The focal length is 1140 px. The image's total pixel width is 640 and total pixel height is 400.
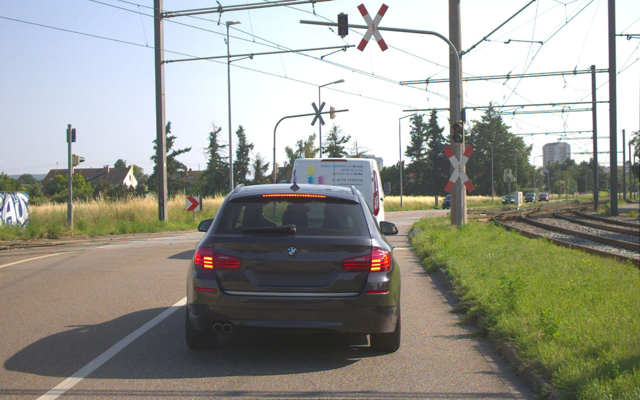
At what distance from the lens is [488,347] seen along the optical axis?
1048 cm

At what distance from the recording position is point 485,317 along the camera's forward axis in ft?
39.1

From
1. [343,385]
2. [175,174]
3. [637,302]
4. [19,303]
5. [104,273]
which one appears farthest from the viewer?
[175,174]

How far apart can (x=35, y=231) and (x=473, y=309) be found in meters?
21.2

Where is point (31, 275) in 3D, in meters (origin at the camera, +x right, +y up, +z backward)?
(-4.38, -1.21, -17.45)

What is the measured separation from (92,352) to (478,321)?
4.20 metres

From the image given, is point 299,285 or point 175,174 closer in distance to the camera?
point 299,285

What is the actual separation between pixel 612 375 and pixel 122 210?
112 feet

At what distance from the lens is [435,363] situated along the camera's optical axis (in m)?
9.39

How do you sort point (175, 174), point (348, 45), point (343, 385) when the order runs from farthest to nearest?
point (175, 174)
point (348, 45)
point (343, 385)

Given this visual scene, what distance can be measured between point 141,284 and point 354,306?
7.67 metres

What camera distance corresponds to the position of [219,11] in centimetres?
3887

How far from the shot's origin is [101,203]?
128 ft

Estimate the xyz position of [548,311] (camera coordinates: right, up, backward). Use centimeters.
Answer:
(220, -110, -1092)

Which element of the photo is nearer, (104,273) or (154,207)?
(104,273)

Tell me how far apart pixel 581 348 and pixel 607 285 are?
366 centimetres

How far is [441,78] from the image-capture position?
61811 millimetres

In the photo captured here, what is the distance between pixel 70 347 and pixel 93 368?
1058 mm

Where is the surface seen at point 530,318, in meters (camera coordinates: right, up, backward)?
(2.01, -1.15, -10.81)

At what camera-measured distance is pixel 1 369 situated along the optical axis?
901 centimetres

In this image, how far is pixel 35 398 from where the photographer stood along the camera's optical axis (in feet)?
26.0

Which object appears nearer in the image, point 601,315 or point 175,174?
point 601,315

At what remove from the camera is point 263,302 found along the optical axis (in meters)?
9.00
